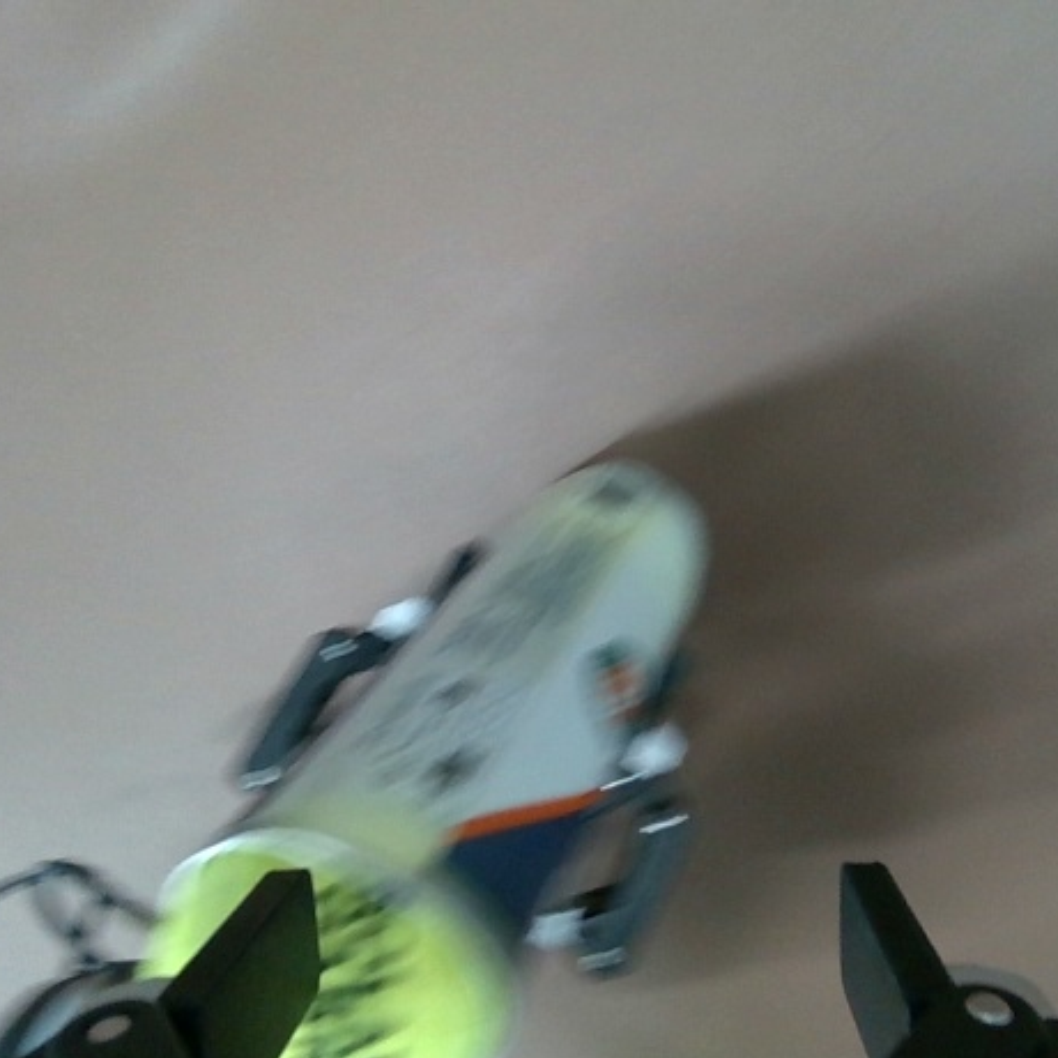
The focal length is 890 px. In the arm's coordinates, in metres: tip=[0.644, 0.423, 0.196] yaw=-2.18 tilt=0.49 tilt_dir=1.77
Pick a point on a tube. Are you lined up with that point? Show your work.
Tube: pixel (518, 668)
Spot straight below the gripper: (783, 498)
Error right in the image ≈ -0.038 m
Error up in the image ≈ 0.005 m (as if seen from straight overhead; perspective puts the point's pixel below the landing spot)
Image right, in the arm's axes = (cos(yaw), sin(yaw)) = (cos(-2.18), sin(-2.18)) = (-0.572, -0.820)
Image up, in the arm's axes = (-sin(yaw), cos(yaw)) = (0.820, -0.572)
Move = error right * image right + error up * image up = -0.038 * (-0.572, -0.820) + 0.005 * (0.820, -0.572) = (0.026, 0.028) m
Goal = tip + move = (0.644, 0.423) + (0.026, 0.028) = (0.670, 0.451) m
Length of the move = sqrt(0.026^2 + 0.028^2) = 0.038 m
Lined up (within 0.02 m)? 0.038 >= 0.02, so no
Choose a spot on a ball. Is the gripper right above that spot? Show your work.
Ball: pixel (346, 990)
Spot straight below the gripper: (783, 498)
Error right in the image ≈ -0.042 m
Error up in the image ≈ -0.026 m
Image right, in the arm's axes = (cos(yaw), sin(yaw)) = (cos(-2.18), sin(-2.18)) = (-0.572, -0.820)
Image up, in the arm's axes = (-sin(yaw), cos(yaw)) = (0.820, -0.572)
Move = error right * image right + error up * image up = -0.042 * (-0.572, -0.820) + (-0.026) * (0.820, -0.572) = (0.003, 0.049) m
Goal = tip + move = (0.644, 0.423) + (0.003, 0.049) = (0.647, 0.472) m
Length of the move = sqrt(0.003^2 + 0.049^2) = 0.049 m
Lined up (within 0.02 m)? 0.049 >= 0.02, so no
